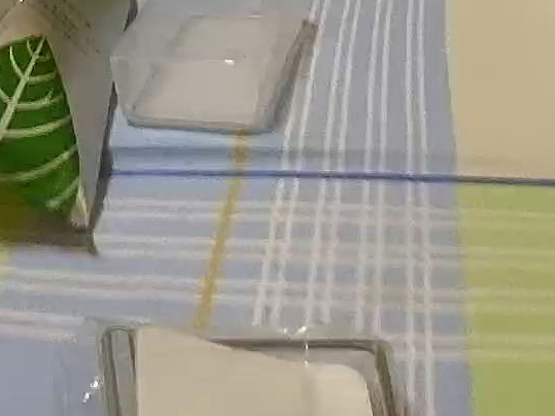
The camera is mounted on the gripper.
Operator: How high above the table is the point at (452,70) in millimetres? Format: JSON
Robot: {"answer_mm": 0}
